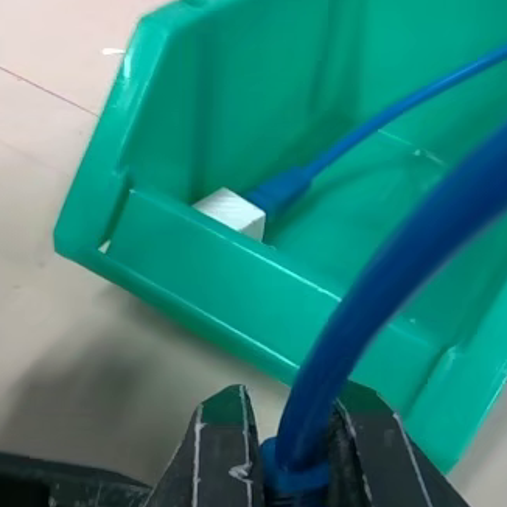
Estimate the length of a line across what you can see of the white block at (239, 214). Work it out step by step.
Real span ≈ 1.9 cm
Edge pixels: (207, 198), (264, 226)
Span in the image = √((264 − 207)² + (226 − 198)²) = 64 px
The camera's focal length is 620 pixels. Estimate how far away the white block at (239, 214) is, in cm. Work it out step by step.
Depth = focal length × real span / span in the image = 620 × 1.9 / 64 = 18.4 cm
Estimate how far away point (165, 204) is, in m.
0.154
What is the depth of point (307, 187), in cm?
21.5
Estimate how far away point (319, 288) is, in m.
0.142
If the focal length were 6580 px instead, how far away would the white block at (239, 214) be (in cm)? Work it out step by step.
Depth = focal length × real span / span in the image = 6580 × 1.9 / 64 = 195.3 cm
